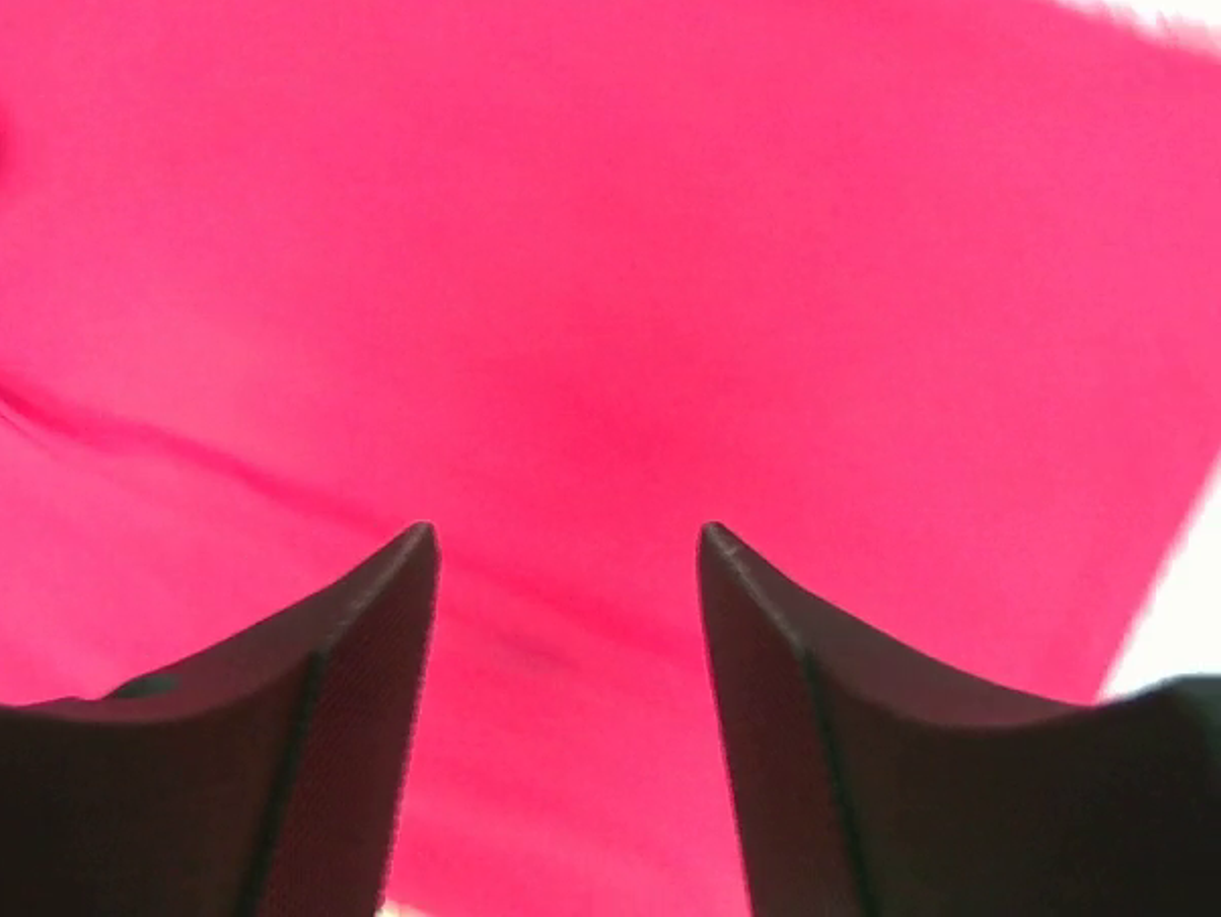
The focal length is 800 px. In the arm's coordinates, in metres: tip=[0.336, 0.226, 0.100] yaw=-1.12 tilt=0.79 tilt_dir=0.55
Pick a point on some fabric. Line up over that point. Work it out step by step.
Fabric: at (564, 252)
Going straight down, the gripper lands at: (599, 479)
Offset right in the picture ≈ -0.010 m
Offset up in the picture ≈ 0.065 m
Picture right, in the arm's axes = (cos(yaw), sin(yaw)) = (cos(-1.12), sin(-1.12)) = (0.436, -0.900)
Picture up, in the arm's axes = (-sin(yaw), cos(yaw)) = (0.900, 0.436)
Move = offset right · picture right + offset up · picture up = -0.010 · (0.436, -0.900) + 0.065 · (0.900, 0.436) = (0.054, 0.037) m
Target = tip + move = (0.336, 0.226) + (0.054, 0.037) = (0.390, 0.263) m
Distance to move = √(0.054² + 0.037²) = 0.065 m
Already lined up (within 0.02 m)? 0.065 ≥ 0.02, so no
